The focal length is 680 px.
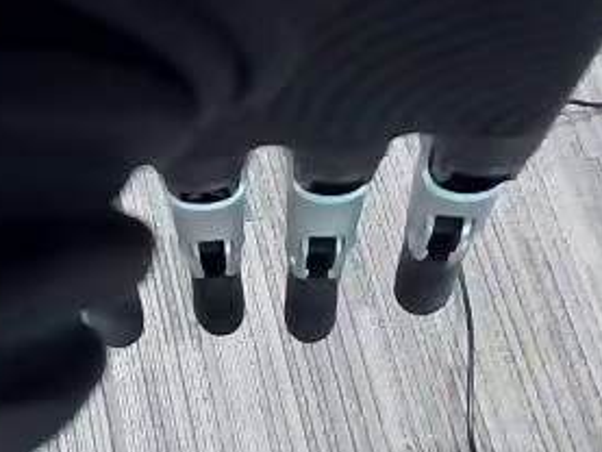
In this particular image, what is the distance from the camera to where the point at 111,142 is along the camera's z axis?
6.2 centimetres

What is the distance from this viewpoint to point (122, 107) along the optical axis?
62 mm

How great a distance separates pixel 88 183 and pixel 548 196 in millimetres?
801

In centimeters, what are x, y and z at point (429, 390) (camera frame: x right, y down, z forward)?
(12.7, 16.3, 68.4)

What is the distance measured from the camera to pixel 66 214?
0.197 feet

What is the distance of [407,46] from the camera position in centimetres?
8.7

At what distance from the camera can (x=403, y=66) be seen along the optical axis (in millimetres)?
90

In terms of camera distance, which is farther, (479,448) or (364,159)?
(479,448)

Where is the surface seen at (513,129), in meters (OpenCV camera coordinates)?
(0.031, -0.013, 0.112)

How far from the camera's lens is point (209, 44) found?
6.9cm

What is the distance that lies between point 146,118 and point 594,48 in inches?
2.43

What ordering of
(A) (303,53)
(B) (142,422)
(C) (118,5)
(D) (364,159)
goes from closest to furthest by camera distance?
(C) (118,5) < (A) (303,53) < (D) (364,159) < (B) (142,422)

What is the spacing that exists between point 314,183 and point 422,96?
0.06 metres

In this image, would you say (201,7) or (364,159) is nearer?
(201,7)

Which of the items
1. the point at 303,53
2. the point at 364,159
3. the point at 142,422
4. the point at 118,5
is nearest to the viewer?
the point at 118,5

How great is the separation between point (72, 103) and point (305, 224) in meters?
0.12

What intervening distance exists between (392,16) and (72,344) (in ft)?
0.16

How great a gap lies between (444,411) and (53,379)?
65.4 centimetres

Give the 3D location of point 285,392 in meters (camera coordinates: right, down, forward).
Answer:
(-0.014, 0.163, 0.663)

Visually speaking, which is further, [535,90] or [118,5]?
[535,90]

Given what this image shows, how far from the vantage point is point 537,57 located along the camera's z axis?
9.4 cm

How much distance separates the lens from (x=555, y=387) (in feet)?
2.31

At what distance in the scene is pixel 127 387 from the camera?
2.103 ft
